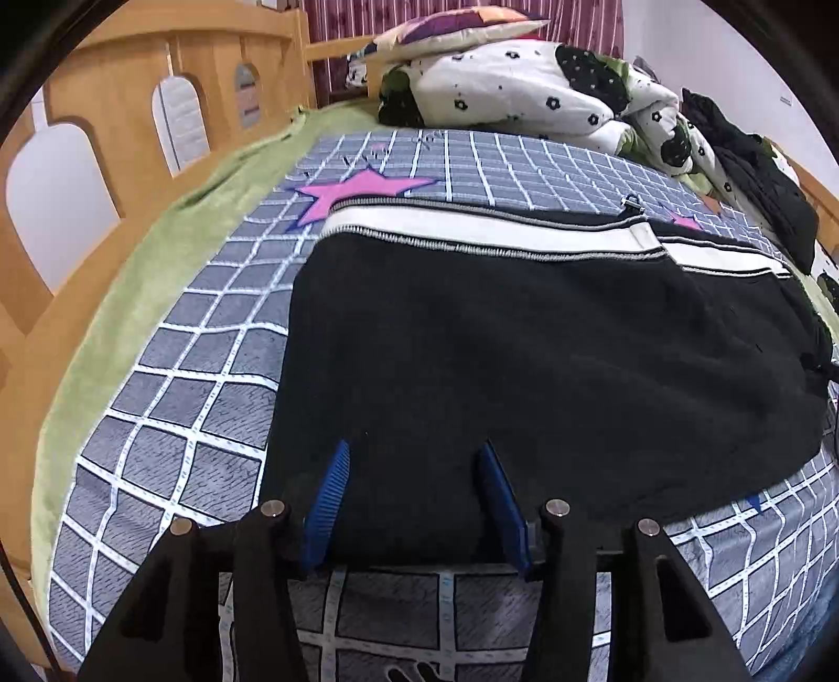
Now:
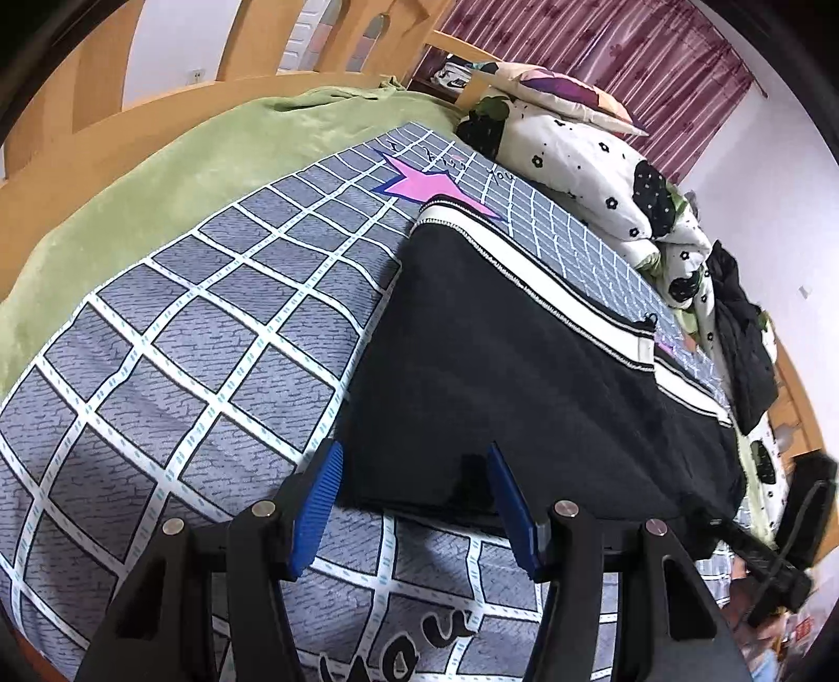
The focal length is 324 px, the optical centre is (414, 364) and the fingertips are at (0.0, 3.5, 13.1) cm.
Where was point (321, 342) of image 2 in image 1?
[239, 422]
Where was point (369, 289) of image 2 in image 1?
[282, 340]
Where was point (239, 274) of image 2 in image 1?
[171, 389]
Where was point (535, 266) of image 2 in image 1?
[465, 216]
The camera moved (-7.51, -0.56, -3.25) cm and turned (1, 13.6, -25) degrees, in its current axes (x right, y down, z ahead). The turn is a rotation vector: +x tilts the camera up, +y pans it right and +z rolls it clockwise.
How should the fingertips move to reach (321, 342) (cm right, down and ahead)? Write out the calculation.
Same point in image 1: (239, 422)
Lens distortion: too large to triangulate
Depth: about 14.9 cm
Right of the camera = (x - centre x) * depth / focal length = (321 - 414) * 14.9 / 324 = -4.3 cm
Down from the camera = (y - centre y) * depth / focal length = (342 - 364) * 14.9 / 324 = -1.0 cm
Offset = (right, down, depth) - fingertips = (-4.3, -1.0, 14.9) - (0.0, 3.5, 13.1) = (-4.3, -4.5, 1.8) cm
Between the fingers? no
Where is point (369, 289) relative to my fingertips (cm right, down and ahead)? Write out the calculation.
Same point in image 1: (282, 340)
Lens distortion: small
Without the rotation = (282, 340) rotated by (-1, -13.6, 25) degrees = (210, 264)
Parallax in x = 210 - 369 = -159 px
Pixels from centre = 210 - 414 = -204 px
Depth = (focal length * move right - pixels from centre * move ahead) / parallax = (324 * (-7.51) - (-204) * (-3.25)) / (-159) = (-2433.24 - 663) / (-159) = -3096.24 / (-159) = 19.5 cm
Right of the camera = (x - centre x) * depth / focal length = (369 - 414) * 19.5 / 324 = -2.7 cm
Down from the camera = (y - centre y) * depth / focal length = (289 - 364) * 19.5 / 324 = -4.5 cm
Offset = (right, down, depth) - fingertips = (-2.7, -4.5, 19.5) - (0.0, 3.5, 13.1) = (-2.7, -8.0, 6.4) cm
Between the fingers? no
